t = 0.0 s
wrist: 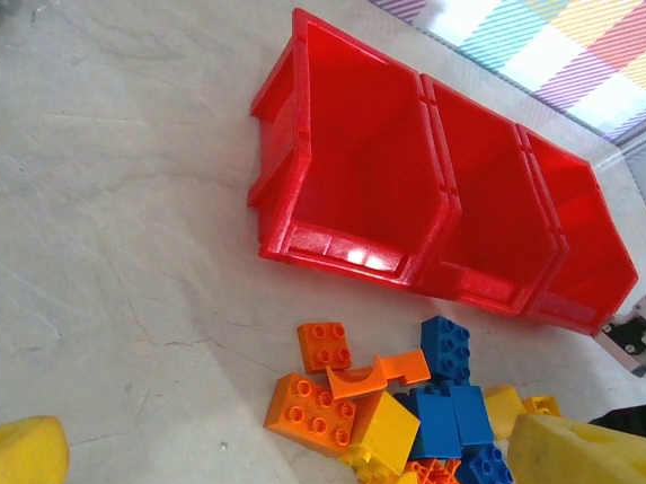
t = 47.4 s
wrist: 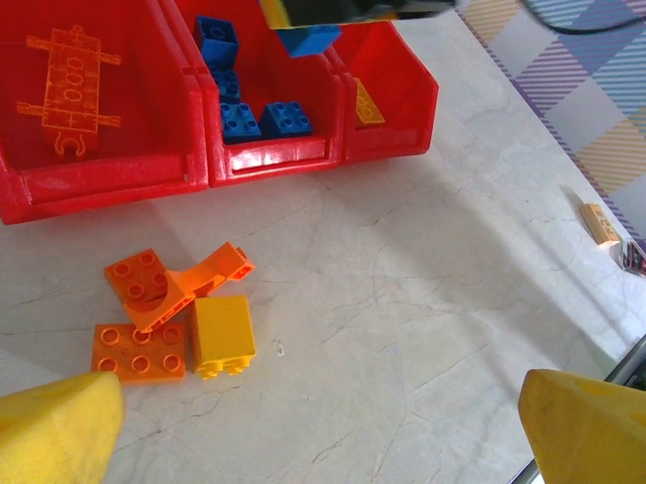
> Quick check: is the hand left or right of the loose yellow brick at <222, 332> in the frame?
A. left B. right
B.
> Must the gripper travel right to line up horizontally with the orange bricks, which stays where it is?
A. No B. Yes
A.
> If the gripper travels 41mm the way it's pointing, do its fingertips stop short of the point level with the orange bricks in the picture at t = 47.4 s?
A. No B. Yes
B.
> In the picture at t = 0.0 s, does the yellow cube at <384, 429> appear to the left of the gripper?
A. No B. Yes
A.
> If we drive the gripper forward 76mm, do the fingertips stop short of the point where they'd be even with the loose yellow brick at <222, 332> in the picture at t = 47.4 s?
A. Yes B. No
A.
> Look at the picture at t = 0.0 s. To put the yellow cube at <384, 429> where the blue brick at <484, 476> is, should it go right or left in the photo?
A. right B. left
A.
